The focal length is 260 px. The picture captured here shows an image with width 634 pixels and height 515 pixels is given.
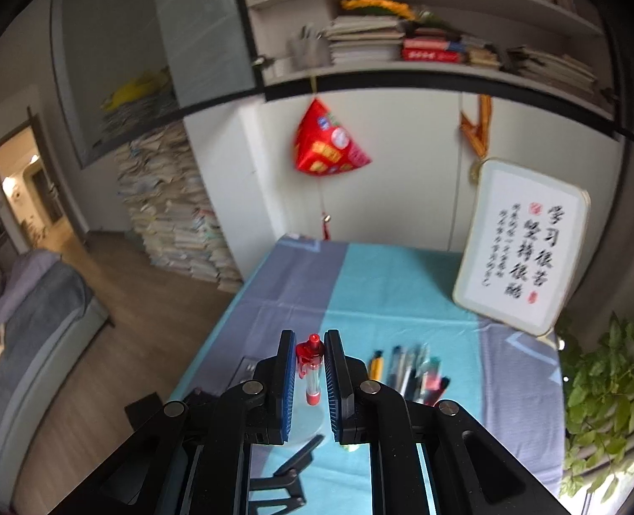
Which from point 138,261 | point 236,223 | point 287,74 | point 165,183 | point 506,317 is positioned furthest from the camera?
point 138,261

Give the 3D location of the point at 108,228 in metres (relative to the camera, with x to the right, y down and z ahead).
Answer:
(-2.370, -0.372, 2.229)

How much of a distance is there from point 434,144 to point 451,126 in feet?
0.21

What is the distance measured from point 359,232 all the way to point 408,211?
0.17 meters

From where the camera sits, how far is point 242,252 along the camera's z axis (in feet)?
3.12

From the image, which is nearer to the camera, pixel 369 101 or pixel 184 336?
pixel 369 101

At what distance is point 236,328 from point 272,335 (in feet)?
0.23

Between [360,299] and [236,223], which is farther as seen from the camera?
[236,223]

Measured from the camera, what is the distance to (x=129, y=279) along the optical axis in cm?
150.0

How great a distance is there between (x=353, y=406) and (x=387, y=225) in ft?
2.28

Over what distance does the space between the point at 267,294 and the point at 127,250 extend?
2112 mm

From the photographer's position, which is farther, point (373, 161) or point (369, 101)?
point (373, 161)

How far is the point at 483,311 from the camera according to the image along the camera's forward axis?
1.137 ft

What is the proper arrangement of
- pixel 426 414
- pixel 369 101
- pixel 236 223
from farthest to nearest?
1. pixel 236 223
2. pixel 369 101
3. pixel 426 414

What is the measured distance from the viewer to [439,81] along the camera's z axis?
0.45 metres

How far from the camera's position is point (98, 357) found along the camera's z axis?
3.181 ft

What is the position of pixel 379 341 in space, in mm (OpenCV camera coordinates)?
(92, 122, 357)

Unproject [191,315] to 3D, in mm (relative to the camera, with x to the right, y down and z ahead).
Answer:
(-631, 284, 1168)

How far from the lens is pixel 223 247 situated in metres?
1.11

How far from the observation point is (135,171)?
1.03 metres

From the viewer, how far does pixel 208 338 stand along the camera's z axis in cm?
40.0

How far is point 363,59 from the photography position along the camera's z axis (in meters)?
0.50

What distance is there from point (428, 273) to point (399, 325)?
134 mm
